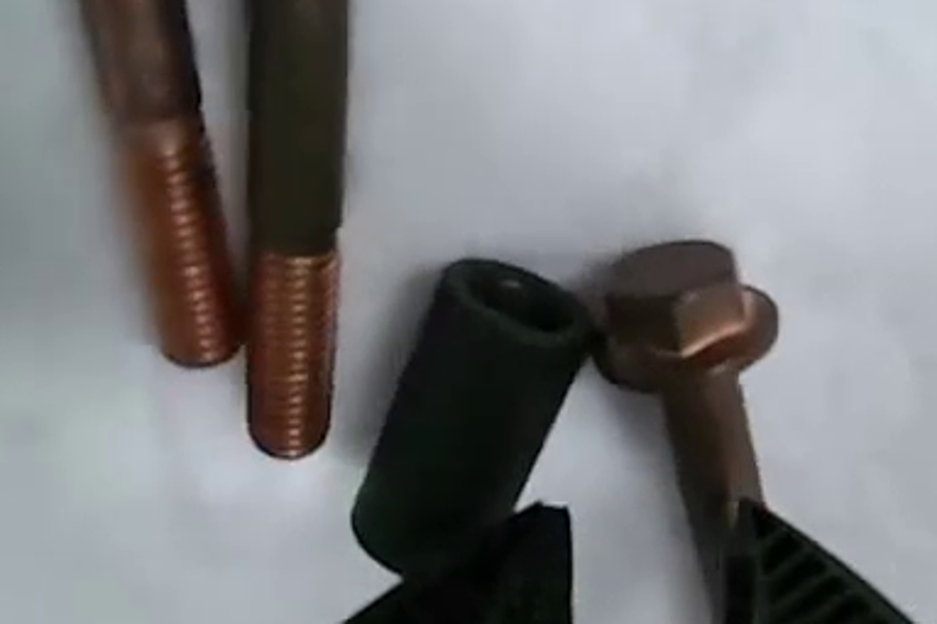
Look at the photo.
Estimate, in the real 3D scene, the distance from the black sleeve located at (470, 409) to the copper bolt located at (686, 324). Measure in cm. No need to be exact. 3
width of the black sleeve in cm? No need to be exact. 2
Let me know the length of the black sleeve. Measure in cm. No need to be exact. 4
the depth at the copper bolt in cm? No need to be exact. 13
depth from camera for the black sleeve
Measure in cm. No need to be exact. 12
